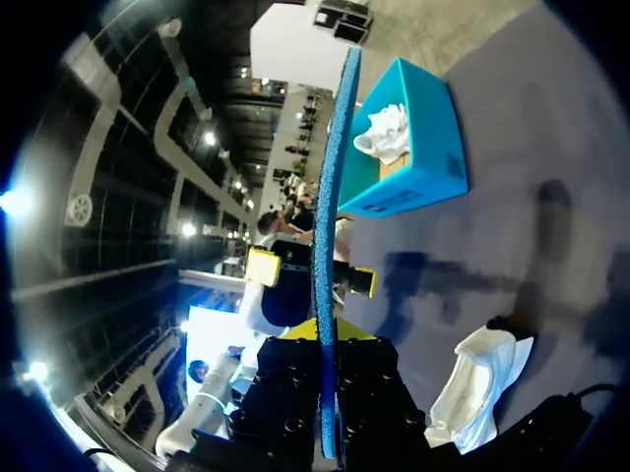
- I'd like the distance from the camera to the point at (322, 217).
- The camera is 3.0in from the point at (322, 217).
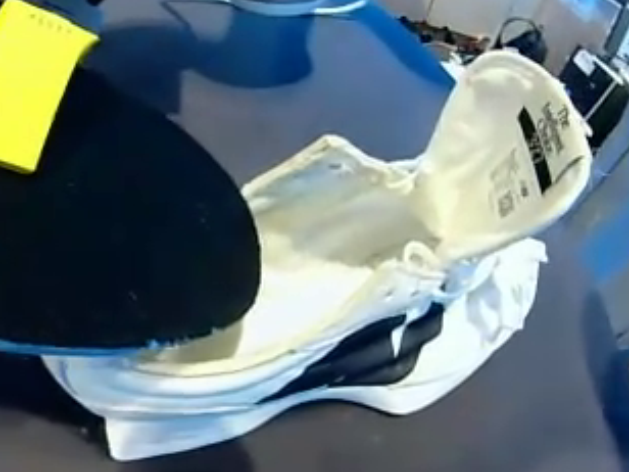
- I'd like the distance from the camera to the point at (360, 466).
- The camera is 8.1in from the point at (360, 466).
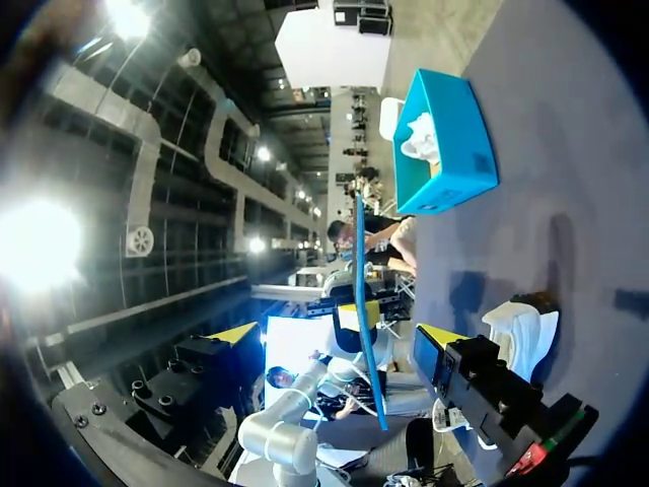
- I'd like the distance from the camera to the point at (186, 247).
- The camera is 170.6in from the point at (186, 247).
